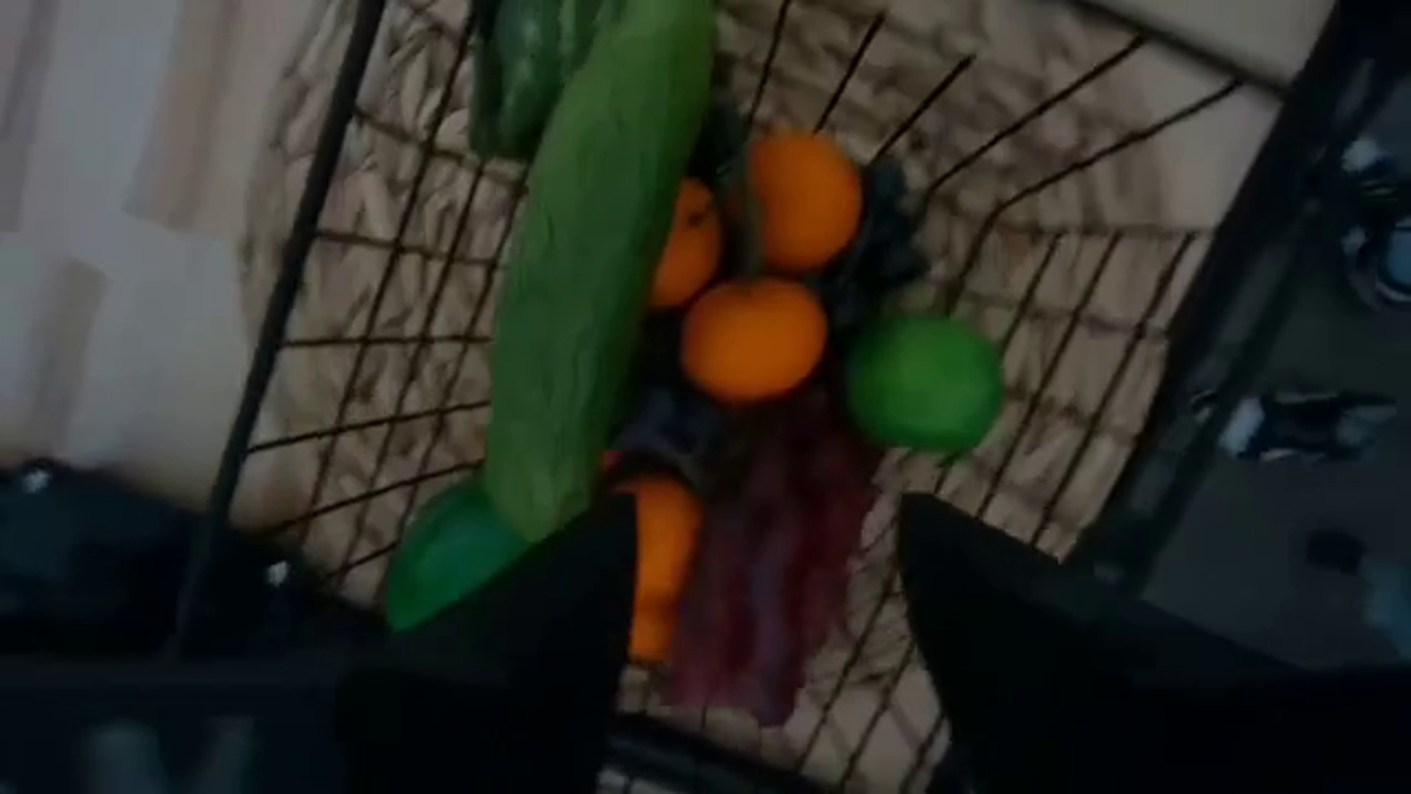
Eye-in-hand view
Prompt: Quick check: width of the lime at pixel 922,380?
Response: 0.05 m

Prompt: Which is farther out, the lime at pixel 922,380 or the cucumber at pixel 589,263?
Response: The lime

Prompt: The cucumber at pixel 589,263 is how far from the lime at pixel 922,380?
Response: 0.11 m

